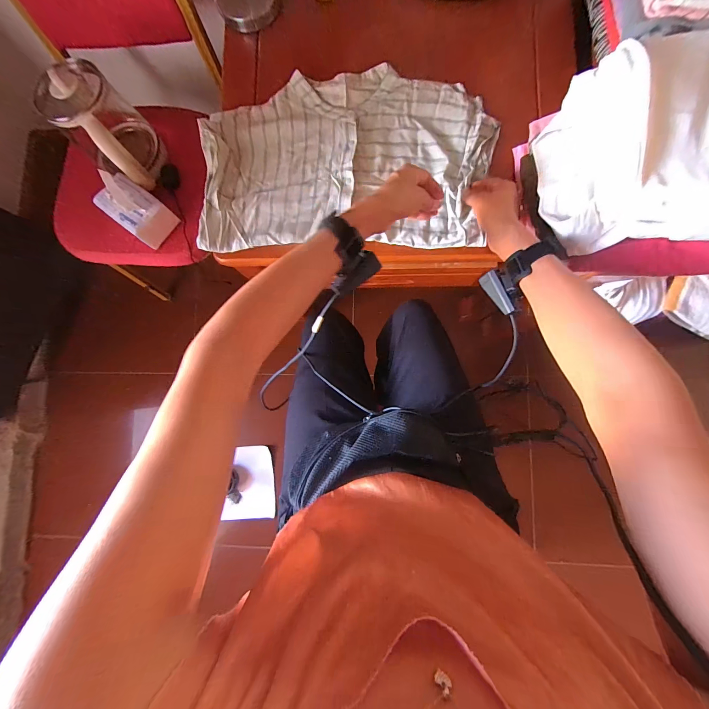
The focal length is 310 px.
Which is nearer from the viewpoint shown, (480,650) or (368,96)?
(480,650)

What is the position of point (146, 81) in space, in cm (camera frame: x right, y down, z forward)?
(-63.6, -83.5, 95.9)

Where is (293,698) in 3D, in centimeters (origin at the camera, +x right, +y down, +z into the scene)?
(-2.7, 15.4, 14.0)

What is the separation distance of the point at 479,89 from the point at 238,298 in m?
0.607

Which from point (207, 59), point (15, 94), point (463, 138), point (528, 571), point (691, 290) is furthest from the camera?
point (15, 94)

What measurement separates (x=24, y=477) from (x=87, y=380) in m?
0.369

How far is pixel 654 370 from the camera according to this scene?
0.273 m

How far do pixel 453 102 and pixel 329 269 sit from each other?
1.430 ft

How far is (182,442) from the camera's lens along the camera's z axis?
0.215 m

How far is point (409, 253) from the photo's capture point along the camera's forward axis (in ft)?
1.839

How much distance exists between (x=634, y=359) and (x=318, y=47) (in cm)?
75.1

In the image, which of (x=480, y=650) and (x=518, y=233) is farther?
(x=518, y=233)

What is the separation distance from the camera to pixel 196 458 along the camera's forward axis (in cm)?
21.4

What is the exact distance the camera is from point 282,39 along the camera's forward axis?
611 millimetres

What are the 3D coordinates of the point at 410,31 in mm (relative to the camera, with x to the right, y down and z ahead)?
(105, -610, 592)

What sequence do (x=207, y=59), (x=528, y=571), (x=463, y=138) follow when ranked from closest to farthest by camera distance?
(x=528, y=571) < (x=463, y=138) < (x=207, y=59)

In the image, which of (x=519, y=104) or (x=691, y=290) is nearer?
(x=519, y=104)

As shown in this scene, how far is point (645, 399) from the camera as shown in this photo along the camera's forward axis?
26.6 centimetres

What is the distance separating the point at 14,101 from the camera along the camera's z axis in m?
1.150

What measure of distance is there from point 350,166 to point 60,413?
138.0cm

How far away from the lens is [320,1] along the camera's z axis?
0.608 m

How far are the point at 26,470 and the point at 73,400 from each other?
258mm

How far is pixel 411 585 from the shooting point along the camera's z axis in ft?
0.727
